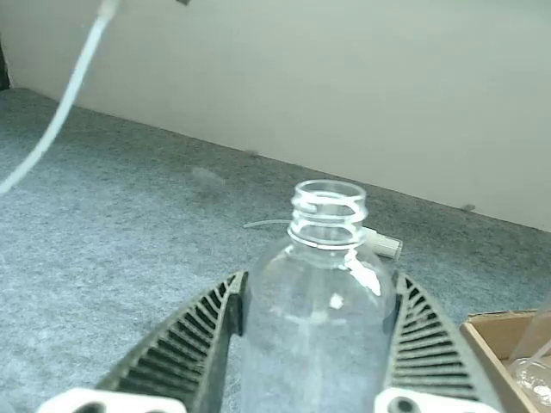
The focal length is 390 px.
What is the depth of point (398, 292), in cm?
11.7
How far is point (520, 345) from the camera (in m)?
0.255
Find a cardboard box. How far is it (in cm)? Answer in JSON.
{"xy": [492, 335], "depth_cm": 24.6}
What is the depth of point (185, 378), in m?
0.089
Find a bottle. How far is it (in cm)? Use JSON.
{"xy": [320, 298], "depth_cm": 10.7}
